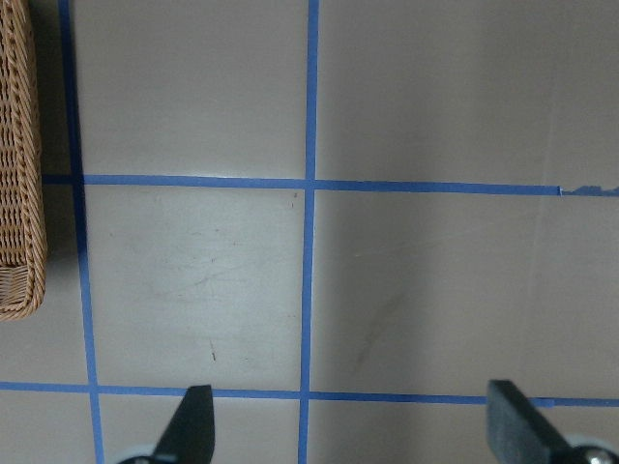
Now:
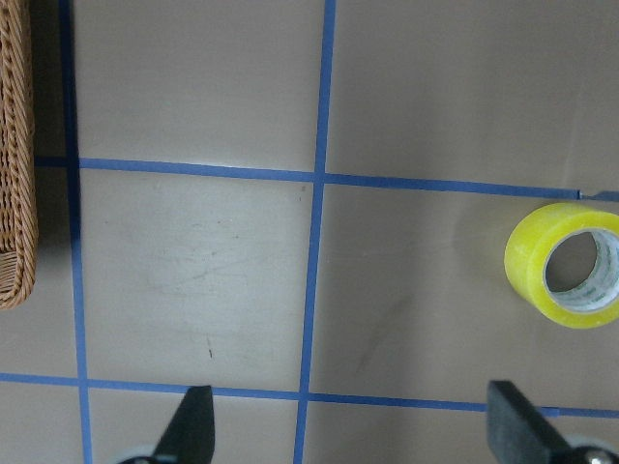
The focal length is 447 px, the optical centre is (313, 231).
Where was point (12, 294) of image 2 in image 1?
[24, 304]
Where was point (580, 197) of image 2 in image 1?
[560, 193]
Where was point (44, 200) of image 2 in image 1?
[52, 216]
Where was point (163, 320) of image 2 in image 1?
[168, 326]
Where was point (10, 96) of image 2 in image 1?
[18, 119]
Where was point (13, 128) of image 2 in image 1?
[21, 148]
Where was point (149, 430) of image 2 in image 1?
[158, 433]
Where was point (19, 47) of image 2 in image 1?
[25, 74]
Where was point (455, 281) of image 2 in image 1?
[445, 278]
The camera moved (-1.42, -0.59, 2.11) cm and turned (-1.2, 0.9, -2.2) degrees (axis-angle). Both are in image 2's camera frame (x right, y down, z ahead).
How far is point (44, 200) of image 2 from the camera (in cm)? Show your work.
Same point in image 1: (52, 216)
Lens distortion: small
Corrected for the turn = (52, 216) rotated by (1.2, -0.9, 2.2) degrees = (43, 196)
Parallax in y = 196 − 200 = -4 px, too small to triangulate
Estimated depth ≈ 44.0 cm
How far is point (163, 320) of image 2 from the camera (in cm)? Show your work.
Same point in image 1: (168, 326)
Lens distortion: small
Corrected for the turn = (168, 326) rotated by (1.2, -0.9, 2.2) degrees = (157, 311)
Parallax in y = 311 − 320 = -9 px, too small to triangulate
Estimated depth ≈ 46.9 cm
